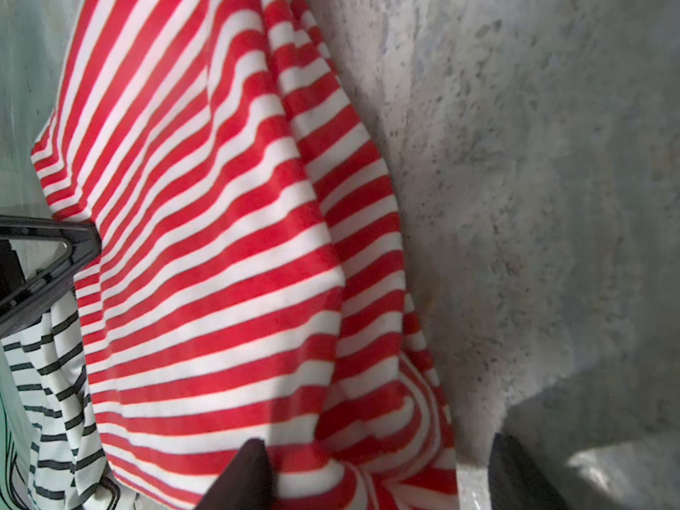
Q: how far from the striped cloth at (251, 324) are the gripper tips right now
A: Close to 44 mm.
